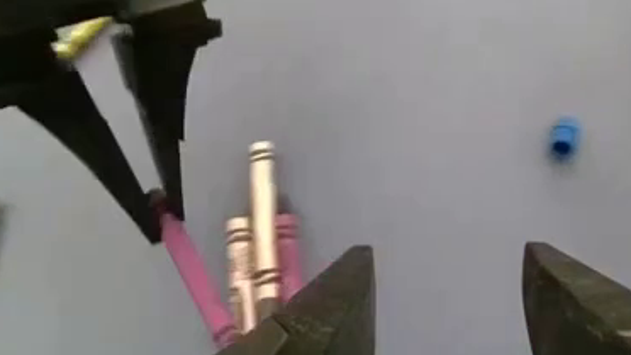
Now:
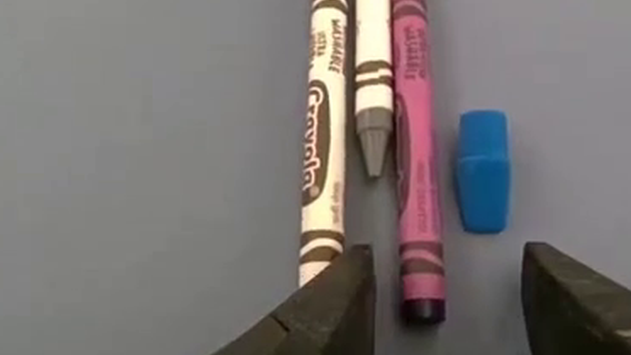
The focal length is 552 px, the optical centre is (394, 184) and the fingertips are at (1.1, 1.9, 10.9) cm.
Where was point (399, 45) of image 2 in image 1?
[282, 256]
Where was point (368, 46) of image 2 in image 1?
[263, 259]
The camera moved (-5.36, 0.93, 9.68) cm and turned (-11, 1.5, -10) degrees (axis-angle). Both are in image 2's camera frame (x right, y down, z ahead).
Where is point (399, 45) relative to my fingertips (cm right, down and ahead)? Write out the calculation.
Same point in image 1: (282, 256)
Lens distortion: small
Corrected for the turn = (282, 256) rotated by (11, -1.5, 10) degrees = (266, 128)
Parallax in x = 266 - 399 = -133 px
Pixels from centre = 266 - 394 = -128 px
Depth = (focal length · move right - pixels from centre · move ahead) / parallax = (552 · (-5.36) - (-128) · 9.68) / (-133) = (-2958.72 - (-1239.04)) / (-133) = -1719.68 / (-133) = 12.9 cm
Right of the camera = (x - centre x) · depth / focal length = (399 - 394) · 12.9 / 552 = 0.1 cm
Down from the camera = (y - centre y) · depth / focal length = (45 - 184) · 12.9 / 552 = -3.2 cm
From the fingertips = (right, down, depth) - fingertips = (0.1, -3.2, 12.9) - (1.1, 1.9, 10.9) = (-1.0, -5.1, 2.0) cm
Would the fingertips close on that exact spot? no
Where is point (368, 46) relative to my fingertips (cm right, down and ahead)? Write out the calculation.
Same point in image 1: (263, 259)
Lens distortion: small
Corrected for the turn = (263, 259) rotated by (11, -1.5, 10) degrees = (246, 128)
Parallax in x = 246 - 368 = -122 px
Pixels from centre = 246 - 394 = -148 px
Depth = (focal length · move right - pixels from centre · move ahead) / parallax = (552 · (-5.36) - (-148) · 9.68) / (-122) = (-2958.72 - (-1432.64)) / (-122) = -1526.08 / (-122) = 12.5 cm
Right of the camera = (x - centre x) · depth / focal length = (368 - 394) · 12.5 / 552 = -0.6 cm
Down from the camera = (y - centre y) · depth / focal length = (46 - 184) · 12.5 / 552 = -3.1 cm
From the fingertips = (right, down, depth) - fingertips = (-0.6, -3.1, 12.5) - (1.1, 1.9, 10.9) = (-1.7, -5.0, 1.6) cm
Would the fingertips close on that exact spot? no
